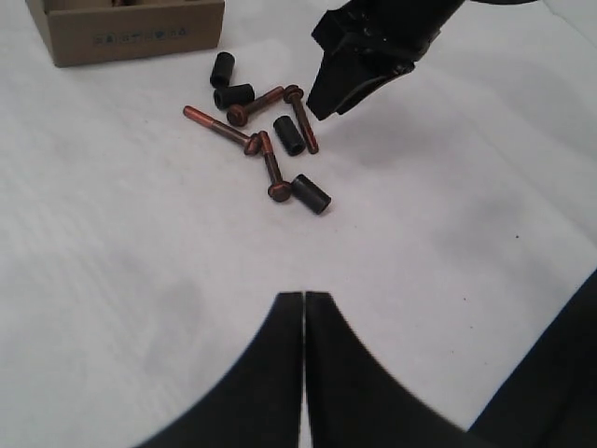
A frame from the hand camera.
The point at (252, 389) and the point at (546, 353): which one is nearer to the camera?
Answer: The point at (252, 389).
What's the range from the camera to the point at (130, 140)?
Answer: 377 mm.
If you measured from the camera, would the point at (201, 310) or the point at (530, 166) be closer?
Answer: The point at (201, 310).
What's the depth to the point at (357, 290)?
Answer: 359 mm.
